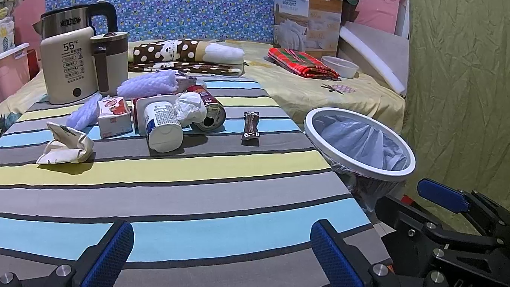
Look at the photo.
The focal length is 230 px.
Operator: Does the tissue @ (189,105) measure wider than 6 cm across? Yes or no?
Robot: no
Operator: Which of the two, the tissue @ (189,105) or the dark snack wrapper, is further from the camera?
Robot: dark snack wrapper
